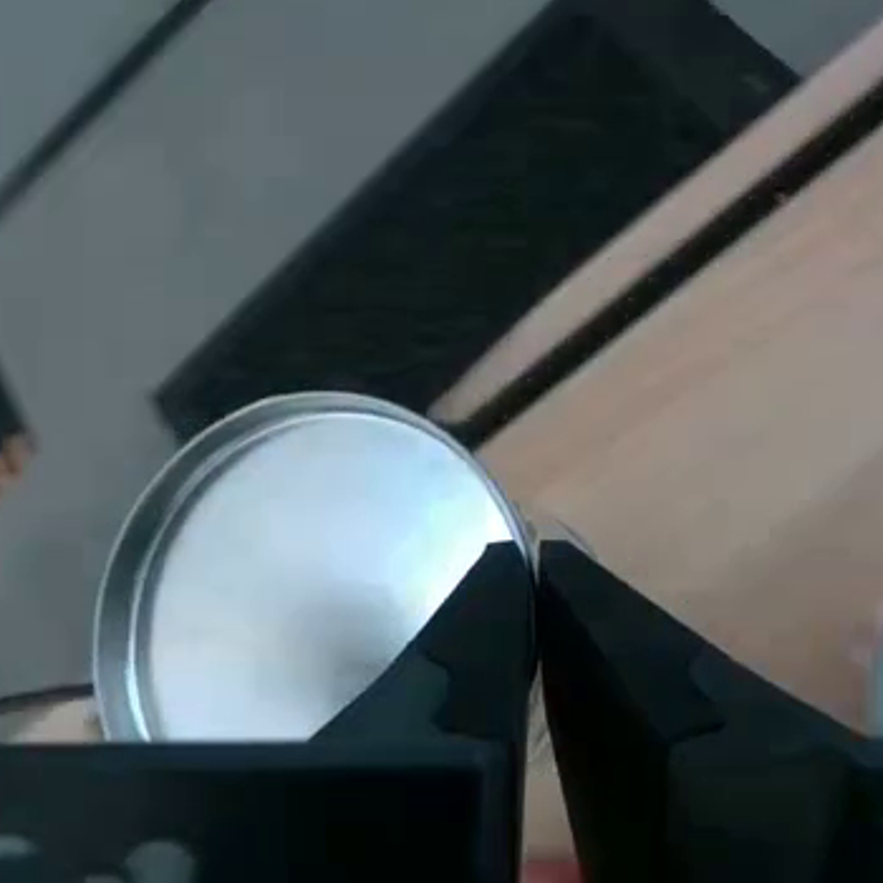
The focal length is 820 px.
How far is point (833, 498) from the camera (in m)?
0.271
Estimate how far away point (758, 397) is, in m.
0.285
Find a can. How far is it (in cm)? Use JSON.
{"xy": [321, 515], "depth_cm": 12.5}
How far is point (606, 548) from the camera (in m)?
0.297
